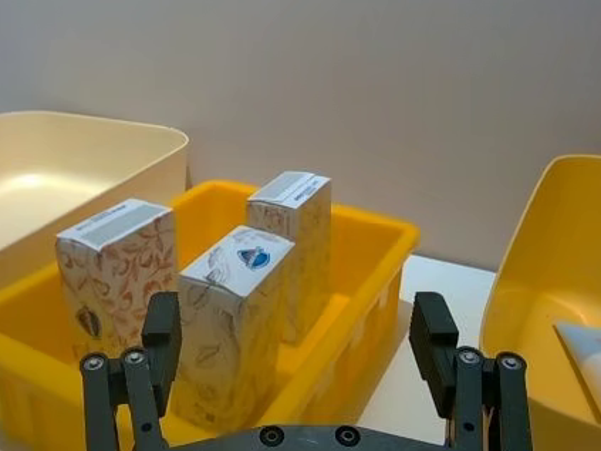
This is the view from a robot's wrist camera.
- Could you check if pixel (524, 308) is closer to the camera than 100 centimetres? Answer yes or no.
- yes
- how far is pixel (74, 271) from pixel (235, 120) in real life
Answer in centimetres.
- roughly 27.7 centimetres
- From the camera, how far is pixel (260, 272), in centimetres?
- roughly 26.6 centimetres
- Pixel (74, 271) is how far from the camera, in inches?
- roughly 11.5 inches
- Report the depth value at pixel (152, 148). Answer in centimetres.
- roughly 56.7 centimetres
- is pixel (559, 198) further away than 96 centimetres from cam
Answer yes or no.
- no
